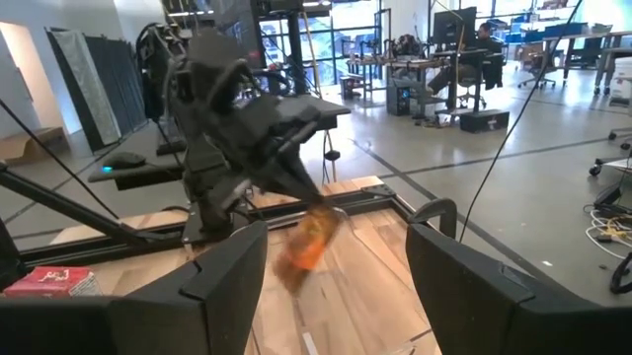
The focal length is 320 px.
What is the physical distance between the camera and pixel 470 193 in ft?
8.324

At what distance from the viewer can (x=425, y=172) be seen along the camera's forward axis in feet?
9.917

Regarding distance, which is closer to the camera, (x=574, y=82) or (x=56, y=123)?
(x=56, y=123)

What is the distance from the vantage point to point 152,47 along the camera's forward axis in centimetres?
56.3

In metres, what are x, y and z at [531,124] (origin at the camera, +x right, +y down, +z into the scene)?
(2.761, -0.691, 4.021)

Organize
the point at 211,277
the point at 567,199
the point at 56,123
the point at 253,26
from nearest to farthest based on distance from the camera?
the point at 211,277, the point at 253,26, the point at 567,199, the point at 56,123

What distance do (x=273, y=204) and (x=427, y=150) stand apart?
3130 mm

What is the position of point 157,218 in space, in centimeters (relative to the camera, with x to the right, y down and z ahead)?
(-35.7, 9.0, 73.1)

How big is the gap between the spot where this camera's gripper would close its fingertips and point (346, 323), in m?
0.344

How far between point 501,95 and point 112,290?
583.3 cm

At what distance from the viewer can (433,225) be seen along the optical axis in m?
0.602

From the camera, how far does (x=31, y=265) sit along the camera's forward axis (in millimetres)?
568

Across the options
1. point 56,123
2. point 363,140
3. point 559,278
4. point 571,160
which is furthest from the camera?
point 56,123

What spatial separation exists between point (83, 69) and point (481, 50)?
531.2 centimetres

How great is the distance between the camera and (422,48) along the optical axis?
4.639 metres

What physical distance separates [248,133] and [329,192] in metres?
0.442

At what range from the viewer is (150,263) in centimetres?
57.2

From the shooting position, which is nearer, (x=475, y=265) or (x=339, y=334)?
(x=475, y=265)

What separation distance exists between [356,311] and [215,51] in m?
0.365

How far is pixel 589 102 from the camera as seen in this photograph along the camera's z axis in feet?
15.516

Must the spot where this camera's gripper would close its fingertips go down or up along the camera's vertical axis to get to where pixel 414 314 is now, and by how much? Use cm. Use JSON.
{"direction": "down", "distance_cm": 15.7}

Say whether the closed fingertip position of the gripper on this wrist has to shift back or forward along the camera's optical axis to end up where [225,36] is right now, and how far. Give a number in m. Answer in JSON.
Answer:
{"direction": "forward", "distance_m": 0.263}

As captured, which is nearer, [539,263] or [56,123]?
[539,263]

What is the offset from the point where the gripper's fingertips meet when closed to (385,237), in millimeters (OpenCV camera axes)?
(120, 87, 475)

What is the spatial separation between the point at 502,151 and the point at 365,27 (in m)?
2.731

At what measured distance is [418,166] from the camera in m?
3.135

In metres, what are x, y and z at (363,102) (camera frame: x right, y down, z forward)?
(0.866, -1.332, 5.527)
